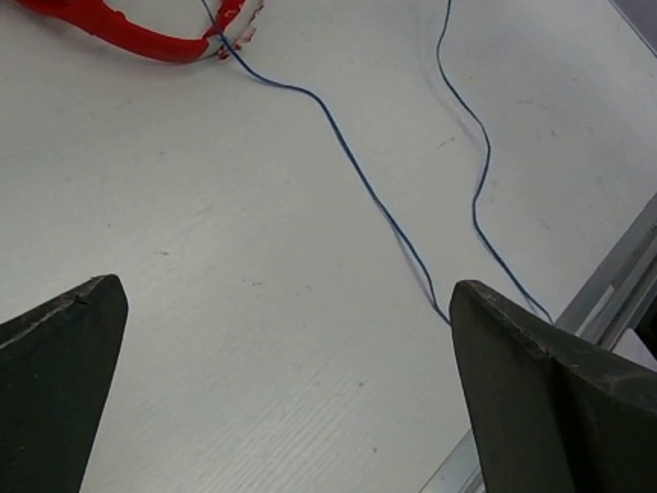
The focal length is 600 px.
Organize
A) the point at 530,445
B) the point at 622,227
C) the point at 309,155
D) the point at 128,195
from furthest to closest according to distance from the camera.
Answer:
1. the point at 622,227
2. the point at 309,155
3. the point at 128,195
4. the point at 530,445

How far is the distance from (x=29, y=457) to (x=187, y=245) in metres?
0.249

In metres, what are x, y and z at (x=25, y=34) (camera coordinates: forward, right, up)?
(0.344, -0.181, 0.127)

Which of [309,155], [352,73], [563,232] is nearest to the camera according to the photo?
[309,155]

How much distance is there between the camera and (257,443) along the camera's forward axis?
32.6cm

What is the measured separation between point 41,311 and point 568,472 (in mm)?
96

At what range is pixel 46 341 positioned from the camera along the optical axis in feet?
0.352

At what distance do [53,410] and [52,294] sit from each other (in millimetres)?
214

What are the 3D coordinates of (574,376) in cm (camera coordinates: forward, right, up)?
(8.6, 3.5, -1.8)

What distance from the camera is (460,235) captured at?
0.441 meters

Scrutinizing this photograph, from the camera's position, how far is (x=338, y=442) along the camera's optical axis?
0.346 metres

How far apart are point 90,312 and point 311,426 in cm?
23.4

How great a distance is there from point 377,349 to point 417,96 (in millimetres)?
209

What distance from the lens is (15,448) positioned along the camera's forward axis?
97 mm

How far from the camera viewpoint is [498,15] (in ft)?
1.824

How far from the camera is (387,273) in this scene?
1.314 feet

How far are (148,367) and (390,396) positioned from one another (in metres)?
0.147

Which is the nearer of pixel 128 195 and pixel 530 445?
pixel 530 445

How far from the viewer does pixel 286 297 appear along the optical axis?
0.362m

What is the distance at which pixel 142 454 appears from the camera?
29.8 cm

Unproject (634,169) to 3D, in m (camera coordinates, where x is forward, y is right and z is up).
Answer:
(0.563, 0.287, 0.072)

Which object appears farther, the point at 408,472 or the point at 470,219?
the point at 470,219

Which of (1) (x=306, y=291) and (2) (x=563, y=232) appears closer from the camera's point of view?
(1) (x=306, y=291)
